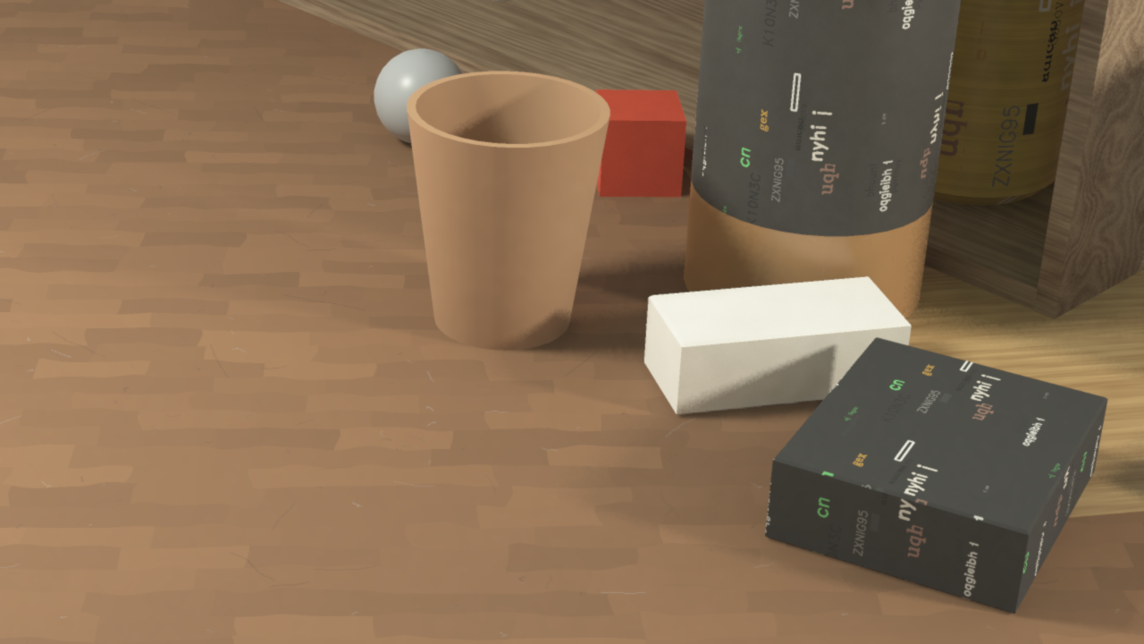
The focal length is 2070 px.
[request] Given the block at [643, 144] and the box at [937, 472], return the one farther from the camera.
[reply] the block
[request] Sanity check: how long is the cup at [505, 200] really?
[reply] 98 mm
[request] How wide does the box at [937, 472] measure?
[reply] 86 mm
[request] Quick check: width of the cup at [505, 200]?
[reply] 58 mm
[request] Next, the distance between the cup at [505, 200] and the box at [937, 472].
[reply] 172 mm
